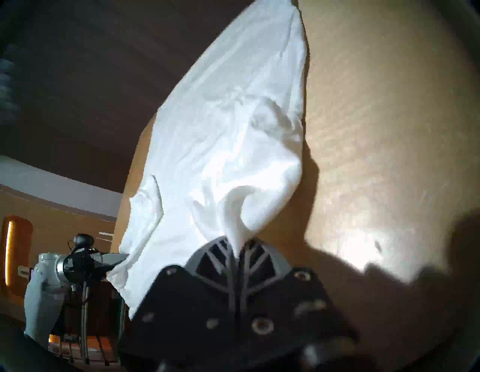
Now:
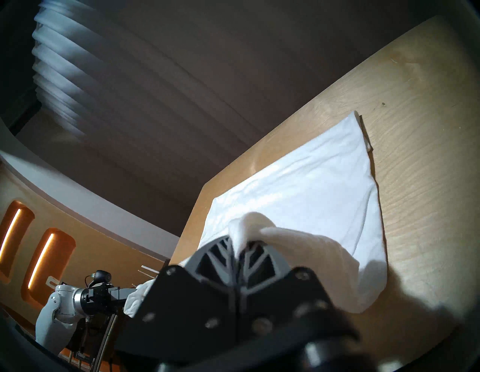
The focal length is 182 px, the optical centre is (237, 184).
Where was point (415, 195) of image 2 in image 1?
[347, 83]
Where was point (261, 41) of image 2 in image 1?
out of view
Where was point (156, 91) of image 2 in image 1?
[80, 40]
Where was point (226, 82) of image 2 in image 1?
[156, 13]
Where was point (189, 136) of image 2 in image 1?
[123, 83]
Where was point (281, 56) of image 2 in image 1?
out of view
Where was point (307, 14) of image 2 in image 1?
out of view
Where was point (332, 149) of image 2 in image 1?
[254, 56]
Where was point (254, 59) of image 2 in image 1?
out of view
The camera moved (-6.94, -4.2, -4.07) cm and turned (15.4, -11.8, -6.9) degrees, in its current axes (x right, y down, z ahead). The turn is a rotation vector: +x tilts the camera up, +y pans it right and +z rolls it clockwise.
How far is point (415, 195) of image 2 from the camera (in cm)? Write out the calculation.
In image 1: (347, 83)
Lens distortion: too large to triangulate
Depth ≈ 15.9 cm
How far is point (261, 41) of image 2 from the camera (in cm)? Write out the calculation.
In image 1: out of view, so can't triangulate
Depth ≈ 78.3 cm
